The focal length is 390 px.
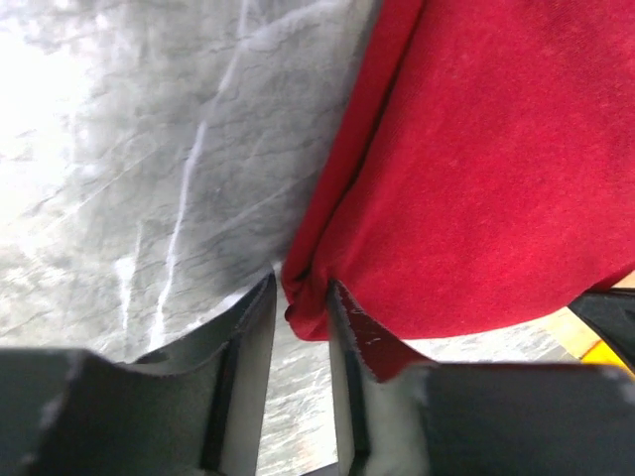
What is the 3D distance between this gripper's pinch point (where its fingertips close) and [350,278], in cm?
2.0

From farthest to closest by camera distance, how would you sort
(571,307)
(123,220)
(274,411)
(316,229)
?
(571,307)
(274,411)
(316,229)
(123,220)

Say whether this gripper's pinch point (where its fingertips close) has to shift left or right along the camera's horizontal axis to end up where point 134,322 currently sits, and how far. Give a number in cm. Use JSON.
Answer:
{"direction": "left", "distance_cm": 5.9}

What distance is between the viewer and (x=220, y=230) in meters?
0.125

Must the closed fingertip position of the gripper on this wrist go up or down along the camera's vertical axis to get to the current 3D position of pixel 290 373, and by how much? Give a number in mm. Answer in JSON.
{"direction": "down", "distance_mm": 53}

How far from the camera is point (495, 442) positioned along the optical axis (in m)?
0.029

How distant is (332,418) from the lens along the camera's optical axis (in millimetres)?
276

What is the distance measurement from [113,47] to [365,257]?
0.102 m

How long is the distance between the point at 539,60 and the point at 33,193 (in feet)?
0.474

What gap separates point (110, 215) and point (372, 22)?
0.087m

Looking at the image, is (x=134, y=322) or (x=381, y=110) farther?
(x=134, y=322)

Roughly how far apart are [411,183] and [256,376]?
0.078m

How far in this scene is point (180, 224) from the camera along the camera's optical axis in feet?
0.386

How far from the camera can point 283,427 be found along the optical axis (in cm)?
25.5

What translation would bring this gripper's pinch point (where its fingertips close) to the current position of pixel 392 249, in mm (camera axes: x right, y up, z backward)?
(35, 14, 0)

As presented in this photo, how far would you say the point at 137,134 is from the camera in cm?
9.5

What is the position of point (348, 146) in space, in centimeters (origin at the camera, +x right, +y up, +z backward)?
(1.0, 2.8, -11.6)

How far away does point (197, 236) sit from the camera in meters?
0.123

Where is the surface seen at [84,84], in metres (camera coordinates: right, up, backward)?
(-0.050, 0.034, -0.084)

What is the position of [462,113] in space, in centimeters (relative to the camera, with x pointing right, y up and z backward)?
(4.5, 3.9, -11.9)

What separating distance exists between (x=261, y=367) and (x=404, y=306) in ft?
0.281

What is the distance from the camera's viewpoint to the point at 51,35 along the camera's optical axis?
0.250 ft

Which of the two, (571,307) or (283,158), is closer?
(283,158)

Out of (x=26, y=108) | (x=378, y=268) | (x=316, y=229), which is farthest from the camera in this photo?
(x=378, y=268)

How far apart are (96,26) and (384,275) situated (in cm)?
12.3

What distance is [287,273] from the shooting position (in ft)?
0.473

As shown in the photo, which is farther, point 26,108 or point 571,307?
point 571,307
